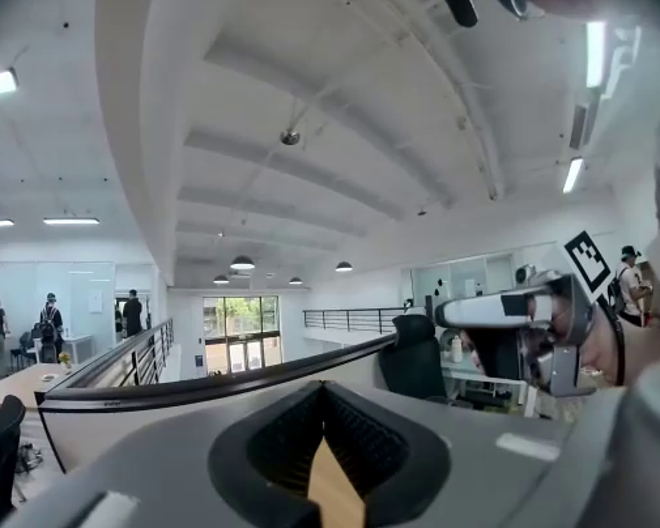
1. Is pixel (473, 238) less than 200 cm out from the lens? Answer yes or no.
No
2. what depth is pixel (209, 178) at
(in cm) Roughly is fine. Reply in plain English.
Pixel (209, 178) lies at roughly 349 cm from the camera.
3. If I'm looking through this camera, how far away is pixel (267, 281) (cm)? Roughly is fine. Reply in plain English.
From where the picture was taken, pixel (267, 281) is about 706 cm away.
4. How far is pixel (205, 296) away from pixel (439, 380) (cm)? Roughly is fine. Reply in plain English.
Straight-line distance, pixel (205, 296) to pixel (439, 380): 717 cm.
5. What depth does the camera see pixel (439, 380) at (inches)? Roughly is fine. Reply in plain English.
In camera coordinates, pixel (439, 380) has a depth of 40 in.
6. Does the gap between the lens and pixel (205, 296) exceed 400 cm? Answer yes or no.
Yes
